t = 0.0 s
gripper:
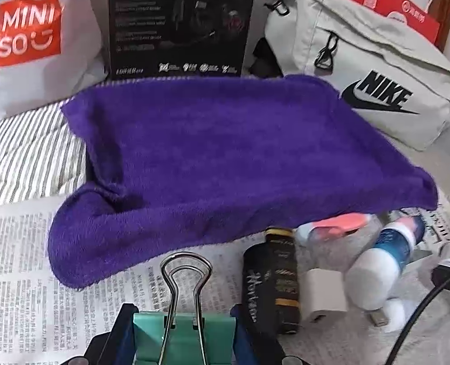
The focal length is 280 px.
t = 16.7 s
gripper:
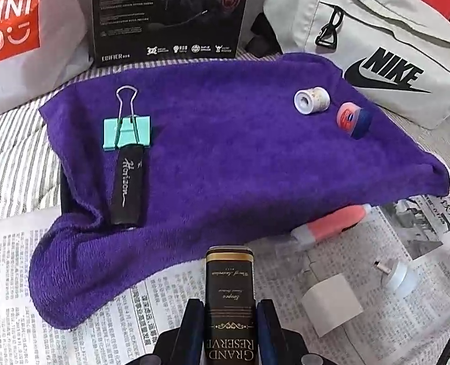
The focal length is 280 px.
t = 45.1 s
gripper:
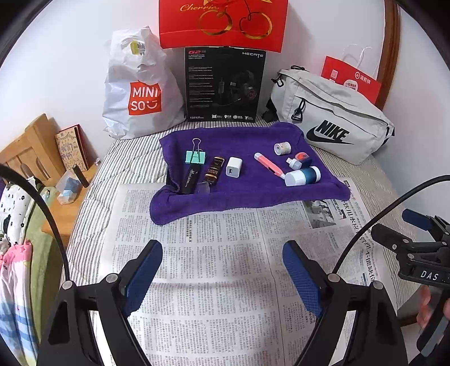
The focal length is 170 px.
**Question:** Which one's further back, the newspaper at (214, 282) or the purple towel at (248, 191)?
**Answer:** The purple towel.

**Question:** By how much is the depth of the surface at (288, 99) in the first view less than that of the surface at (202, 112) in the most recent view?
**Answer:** 114 millimetres.

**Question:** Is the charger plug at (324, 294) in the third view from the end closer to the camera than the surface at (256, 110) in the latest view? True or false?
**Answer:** True.

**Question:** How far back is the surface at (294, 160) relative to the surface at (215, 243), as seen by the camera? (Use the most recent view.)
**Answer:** 106 millimetres.

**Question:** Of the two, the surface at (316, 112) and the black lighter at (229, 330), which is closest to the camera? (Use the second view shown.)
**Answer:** The black lighter at (229, 330).

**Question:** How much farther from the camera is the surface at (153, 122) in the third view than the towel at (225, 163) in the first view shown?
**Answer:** 162 millimetres.

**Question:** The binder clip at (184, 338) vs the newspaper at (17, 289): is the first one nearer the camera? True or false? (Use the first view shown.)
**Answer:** True.

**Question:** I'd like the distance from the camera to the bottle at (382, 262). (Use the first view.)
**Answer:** 163 millimetres.

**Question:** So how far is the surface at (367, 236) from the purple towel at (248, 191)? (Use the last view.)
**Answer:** 275 millimetres.

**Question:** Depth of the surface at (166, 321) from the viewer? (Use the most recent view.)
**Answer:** 165 millimetres.

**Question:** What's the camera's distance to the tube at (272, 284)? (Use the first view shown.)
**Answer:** 161 millimetres.

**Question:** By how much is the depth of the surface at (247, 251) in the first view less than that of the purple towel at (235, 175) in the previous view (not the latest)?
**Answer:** 47 millimetres.

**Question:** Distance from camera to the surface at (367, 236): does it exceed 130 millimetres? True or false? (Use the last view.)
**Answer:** True.

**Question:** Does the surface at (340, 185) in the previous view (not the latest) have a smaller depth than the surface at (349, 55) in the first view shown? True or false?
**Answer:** True.

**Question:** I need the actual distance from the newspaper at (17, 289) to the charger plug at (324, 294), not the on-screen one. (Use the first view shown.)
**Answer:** 197 millimetres.

